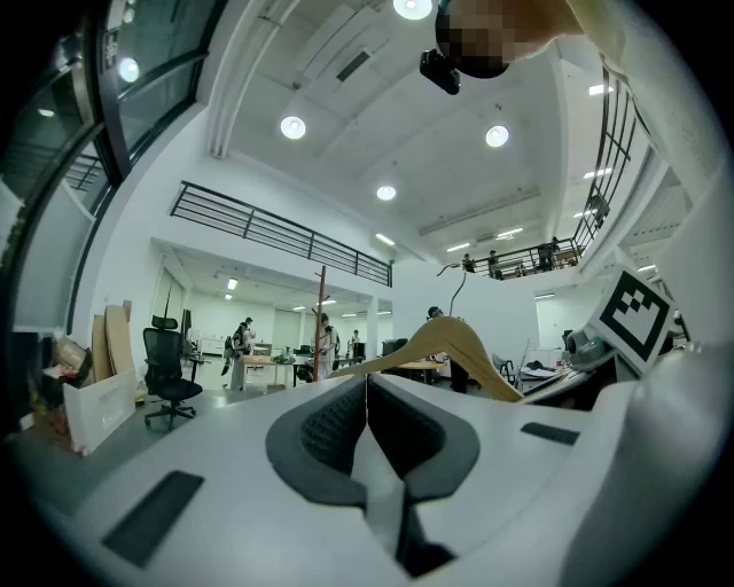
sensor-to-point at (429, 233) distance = 6.99 m
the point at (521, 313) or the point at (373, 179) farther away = the point at (373, 179)
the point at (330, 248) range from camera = 4.89 m
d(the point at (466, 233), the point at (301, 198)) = 6.85 m
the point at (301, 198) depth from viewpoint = 4.62 m
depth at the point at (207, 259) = 3.12 m
